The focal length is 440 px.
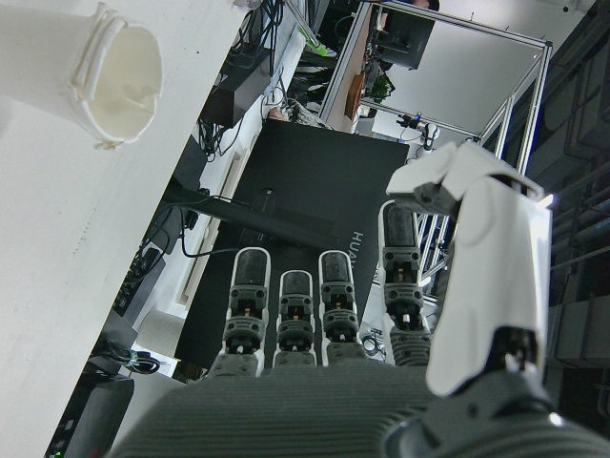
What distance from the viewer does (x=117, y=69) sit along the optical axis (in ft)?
1.012

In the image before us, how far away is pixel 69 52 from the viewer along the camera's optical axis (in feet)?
0.815

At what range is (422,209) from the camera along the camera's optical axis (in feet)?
0.463

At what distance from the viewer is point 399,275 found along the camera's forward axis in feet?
0.687

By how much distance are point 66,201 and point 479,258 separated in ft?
1.435

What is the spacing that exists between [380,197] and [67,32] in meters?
0.659

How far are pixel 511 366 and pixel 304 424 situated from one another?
45 millimetres

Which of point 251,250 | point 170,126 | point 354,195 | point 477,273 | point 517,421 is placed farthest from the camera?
point 354,195

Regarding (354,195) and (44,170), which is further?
(354,195)

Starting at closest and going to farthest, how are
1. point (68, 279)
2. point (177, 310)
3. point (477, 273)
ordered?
1. point (477, 273)
2. point (68, 279)
3. point (177, 310)

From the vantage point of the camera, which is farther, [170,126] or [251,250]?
[170,126]

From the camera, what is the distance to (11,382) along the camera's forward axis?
43.8 centimetres

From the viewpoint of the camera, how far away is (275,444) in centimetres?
9.5

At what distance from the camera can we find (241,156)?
1139mm

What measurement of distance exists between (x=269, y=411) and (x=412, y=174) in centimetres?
8.7

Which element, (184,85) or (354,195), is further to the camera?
(354,195)

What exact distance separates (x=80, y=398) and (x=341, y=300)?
59.2cm

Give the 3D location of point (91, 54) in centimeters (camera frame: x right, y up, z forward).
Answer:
(-12.0, 9.9, 24.7)

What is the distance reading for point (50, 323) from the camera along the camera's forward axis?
1.550ft

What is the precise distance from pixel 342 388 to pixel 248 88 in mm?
840

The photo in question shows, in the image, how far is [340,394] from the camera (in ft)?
0.339

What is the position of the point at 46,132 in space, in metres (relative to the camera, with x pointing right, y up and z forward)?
(-0.226, 0.087, 0.383)

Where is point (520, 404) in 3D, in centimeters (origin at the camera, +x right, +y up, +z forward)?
(3.9, -3.1, 8.0)
